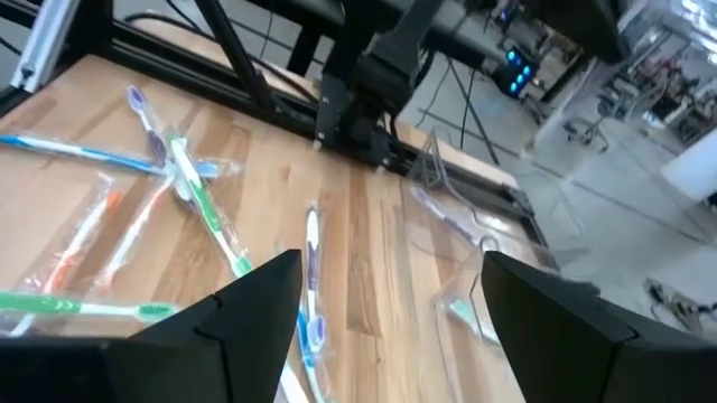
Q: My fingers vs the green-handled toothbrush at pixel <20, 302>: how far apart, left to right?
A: 9.3 inches left.
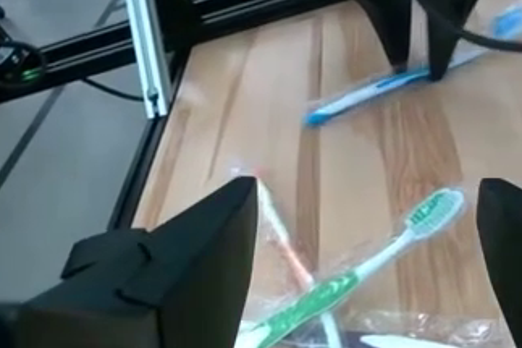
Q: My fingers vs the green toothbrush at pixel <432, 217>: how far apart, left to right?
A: 1.7 inches right.
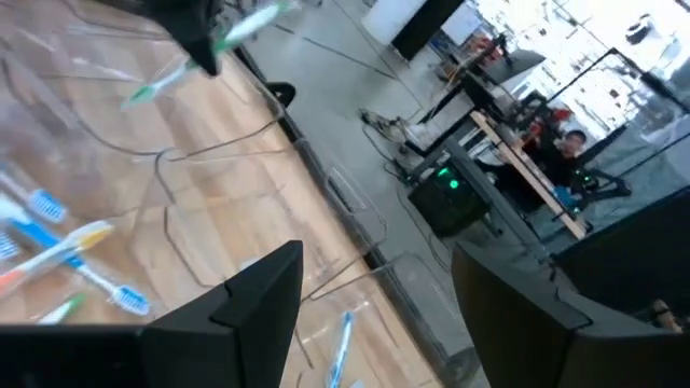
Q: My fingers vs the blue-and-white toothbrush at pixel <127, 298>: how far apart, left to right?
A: 7.7 inches left.
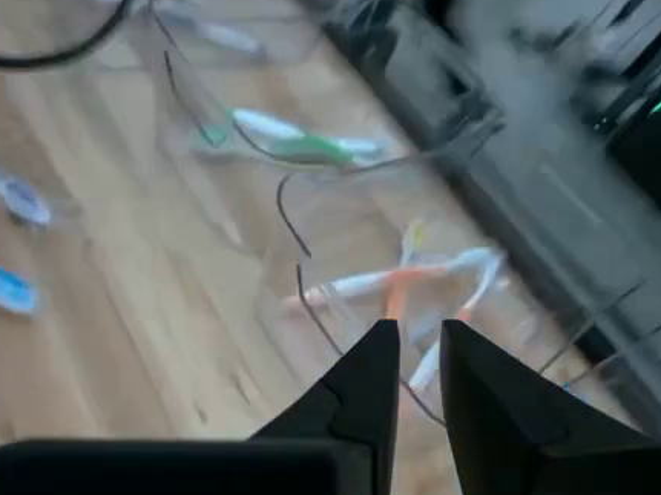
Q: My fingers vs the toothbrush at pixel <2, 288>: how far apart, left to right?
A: 8.3 inches left.
